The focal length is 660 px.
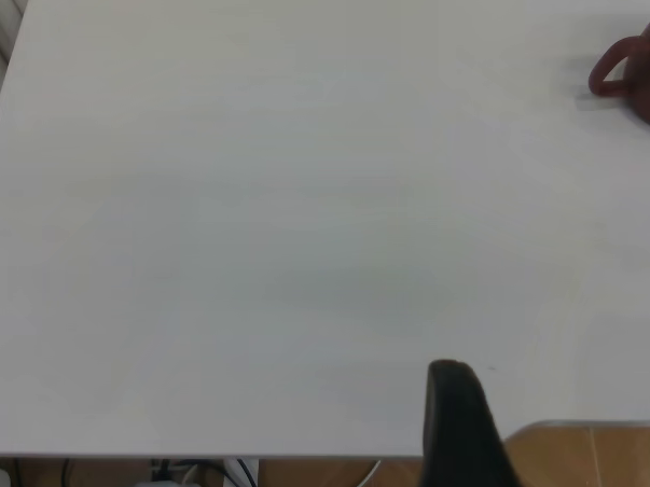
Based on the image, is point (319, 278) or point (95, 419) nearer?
point (95, 419)

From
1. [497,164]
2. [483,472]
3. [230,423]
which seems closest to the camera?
[483,472]

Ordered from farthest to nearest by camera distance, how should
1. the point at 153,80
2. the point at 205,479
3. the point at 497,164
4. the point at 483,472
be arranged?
the point at 205,479, the point at 153,80, the point at 497,164, the point at 483,472

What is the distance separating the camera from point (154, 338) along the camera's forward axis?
1.590ft

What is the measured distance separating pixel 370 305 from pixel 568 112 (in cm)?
24.2

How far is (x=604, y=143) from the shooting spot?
1.791 feet

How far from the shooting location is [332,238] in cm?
51.6

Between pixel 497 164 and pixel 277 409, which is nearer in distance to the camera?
pixel 277 409

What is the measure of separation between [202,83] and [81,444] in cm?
31.6

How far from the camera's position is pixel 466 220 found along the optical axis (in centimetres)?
52.0

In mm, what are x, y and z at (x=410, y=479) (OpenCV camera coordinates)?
(180, 502, 1396)

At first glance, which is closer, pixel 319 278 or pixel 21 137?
pixel 319 278

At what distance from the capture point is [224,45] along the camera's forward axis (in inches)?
23.87

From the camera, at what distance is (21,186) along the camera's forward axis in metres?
0.546

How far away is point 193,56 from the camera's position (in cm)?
60.2

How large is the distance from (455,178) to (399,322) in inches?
5.25

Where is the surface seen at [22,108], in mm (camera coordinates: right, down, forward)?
(-263, -118, 582)

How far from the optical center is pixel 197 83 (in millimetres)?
588

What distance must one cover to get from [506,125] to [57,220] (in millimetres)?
374

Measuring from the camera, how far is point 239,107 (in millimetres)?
575

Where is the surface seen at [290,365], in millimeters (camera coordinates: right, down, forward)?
(-25, 88, 472)

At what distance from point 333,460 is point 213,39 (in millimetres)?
387

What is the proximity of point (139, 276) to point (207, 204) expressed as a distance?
0.079 m
